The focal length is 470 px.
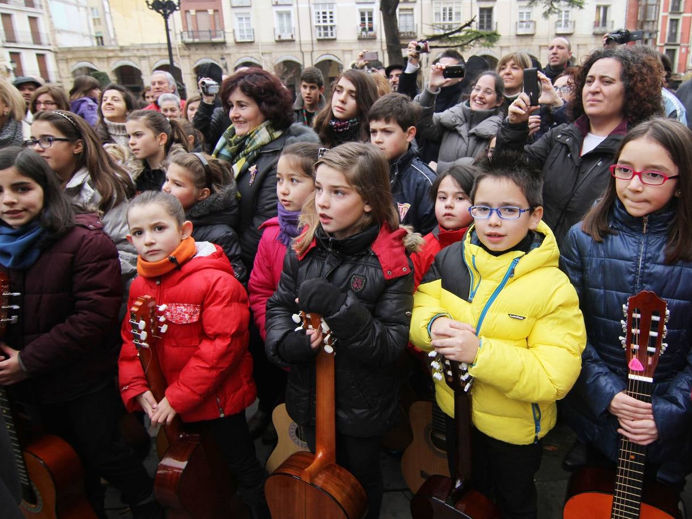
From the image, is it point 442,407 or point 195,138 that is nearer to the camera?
point 442,407

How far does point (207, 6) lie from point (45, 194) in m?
40.9

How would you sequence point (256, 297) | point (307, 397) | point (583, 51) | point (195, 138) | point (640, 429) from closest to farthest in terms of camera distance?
point (640, 429) → point (307, 397) → point (256, 297) → point (195, 138) → point (583, 51)

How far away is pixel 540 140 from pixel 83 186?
2.75m

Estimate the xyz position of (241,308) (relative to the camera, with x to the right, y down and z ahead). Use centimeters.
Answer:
(-51, 24, 230)

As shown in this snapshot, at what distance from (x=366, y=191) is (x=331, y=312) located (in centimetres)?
57

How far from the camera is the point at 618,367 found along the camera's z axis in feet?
6.26

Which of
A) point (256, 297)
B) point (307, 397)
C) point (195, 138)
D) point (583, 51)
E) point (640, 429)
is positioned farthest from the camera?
point (583, 51)

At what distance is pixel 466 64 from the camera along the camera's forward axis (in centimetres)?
583

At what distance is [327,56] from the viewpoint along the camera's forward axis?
117ft

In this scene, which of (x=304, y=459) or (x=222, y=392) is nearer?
(x=304, y=459)

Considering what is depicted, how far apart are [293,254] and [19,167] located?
1322 millimetres

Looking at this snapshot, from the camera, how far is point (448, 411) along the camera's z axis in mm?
2042

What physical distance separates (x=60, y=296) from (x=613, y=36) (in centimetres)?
415

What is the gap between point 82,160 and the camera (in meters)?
2.89

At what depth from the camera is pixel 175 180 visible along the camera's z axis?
2738 mm

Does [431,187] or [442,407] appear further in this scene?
[431,187]

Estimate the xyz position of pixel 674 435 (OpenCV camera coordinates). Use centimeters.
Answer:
(120, 65, 171)

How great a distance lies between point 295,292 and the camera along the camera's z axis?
2.10 metres

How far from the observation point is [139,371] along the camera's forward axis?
7.56ft

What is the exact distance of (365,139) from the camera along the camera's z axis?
3.25 meters

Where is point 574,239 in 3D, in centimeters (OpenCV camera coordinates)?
(98, -9, 201)

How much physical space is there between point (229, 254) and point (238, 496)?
129cm
